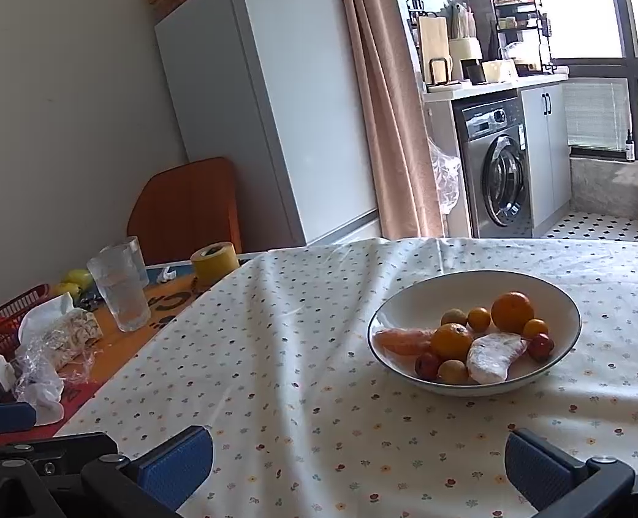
Q: Find a white bowl. Give the pixel, then the depth in m.
A: 391,309, 0.47m
Q: Report the point-to-point distance between the spot at pixel 587,141 and the spot at pixel 551,166. (in m)
A: 0.48
Q: What's the distance to the spot at pixel 533,194 from the camera position (m)?
A: 2.22
